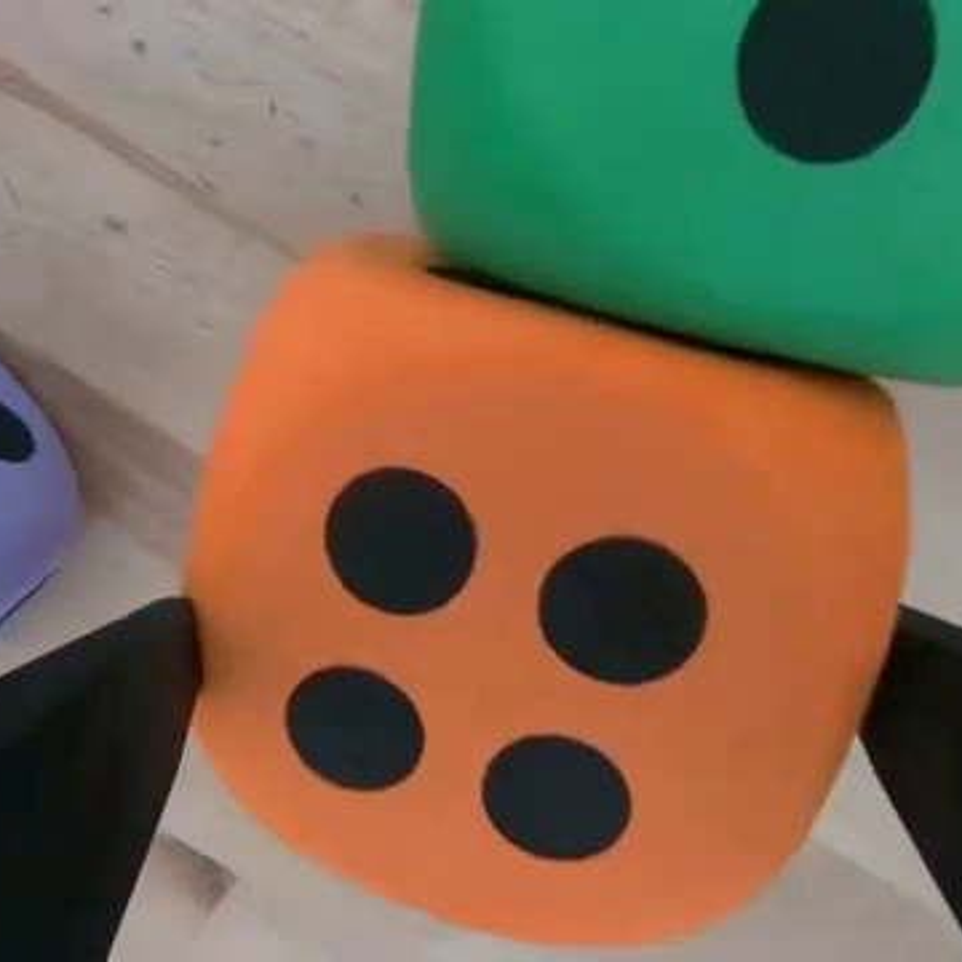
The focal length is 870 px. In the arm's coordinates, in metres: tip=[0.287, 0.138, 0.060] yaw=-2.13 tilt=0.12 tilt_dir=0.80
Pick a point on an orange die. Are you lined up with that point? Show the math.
Orange die: pixel (549, 589)
Where the gripper would land: (516, 638)
Error right in the picture ≈ 0.003 m
Error up in the picture ≈ 0.014 m
Picture right, in the arm's axes = (cos(yaw), sin(yaw)) = (cos(-2.13), sin(-2.13)) = (-0.531, -0.848)
Picture up, in the arm's axes = (-sin(yaw), cos(yaw)) = (0.848, -0.531)
Move = error right × picture right + error up × picture up = 0.003 × (-0.531, -0.848) + 0.014 × (0.848, -0.531) = (0.010, -0.010) m
Goal = tip + move = (0.287, 0.138) + (0.010, -0.010) = (0.297, 0.128) m
Length of the move = √(0.010² + (-0.010)²) = 0.014 m
Lined up (within 0.02 m)? 0.014 < 0.02, so yes
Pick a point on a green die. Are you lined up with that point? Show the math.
Green die: pixel (803, 161)
Where the gripper would land: (516, 638)
Error right in the picture ≈ 0.021 m
Error up in the picture ≈ 0.055 m
Picture right, in the arm's axes = (cos(yaw), sin(yaw)) = (cos(-2.13), sin(-2.13)) = (-0.531, -0.848)
Picture up, in the arm's axes = (-sin(yaw), cos(yaw)) = (0.848, -0.531)
Move = error right × picture right + error up × picture up = 0.021 × (-0.531, -0.848) + 0.055 × (0.848, -0.531) = (0.035, -0.047) m
Goal = tip + move = (0.287, 0.138) + (0.035, -0.047) = (0.322, 0.091) m
Length of the move = √(0.035² + (-0.047)²) = 0.059 m
Lined up (within 0.02 m)? 0.059 ≥ 0.02, so no
